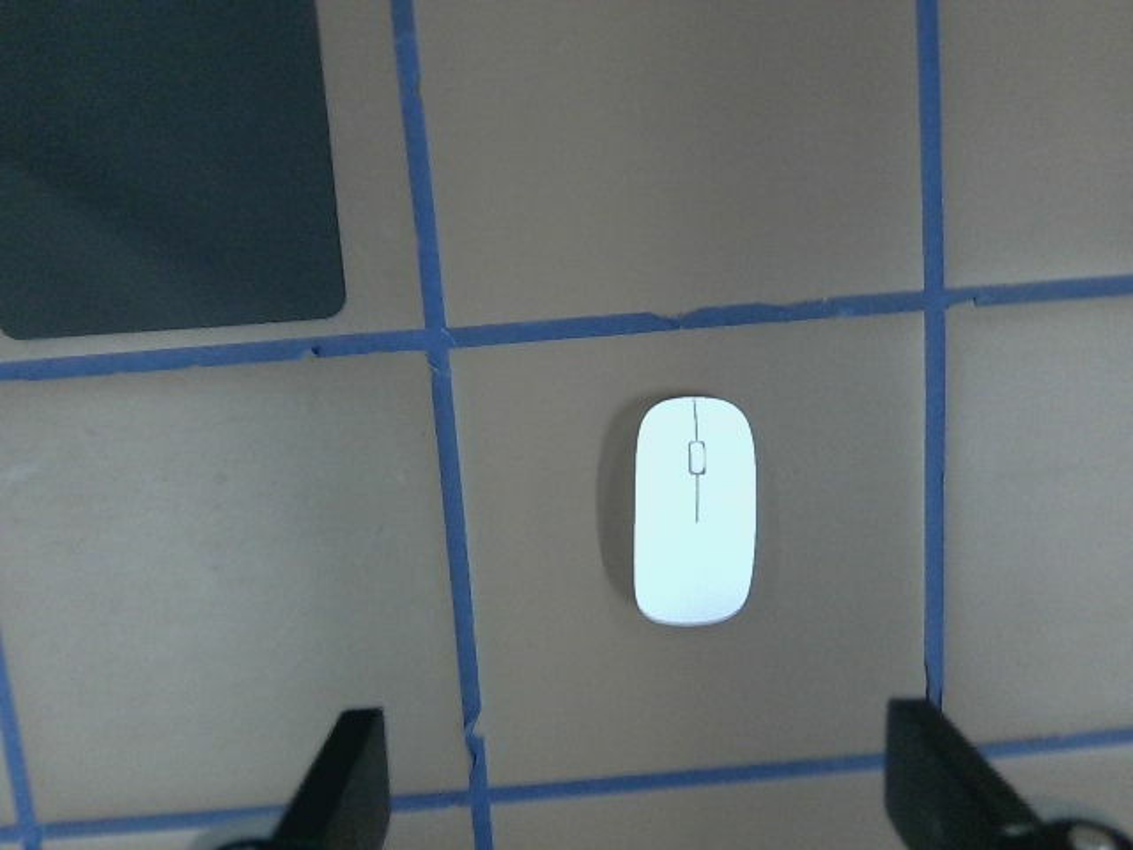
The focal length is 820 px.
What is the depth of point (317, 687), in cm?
42.4
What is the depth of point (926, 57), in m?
0.380
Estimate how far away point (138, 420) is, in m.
0.397
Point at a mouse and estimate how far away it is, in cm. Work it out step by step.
Location: (694, 464)
Opposite edges: (695, 397), (695, 624)
Span in the image = 624 - 397 = 227 px
True span ≈ 11.4 cm
Depth = focal length · true span / span in the image = 820 · 11.4 / 227 = 41.2 cm
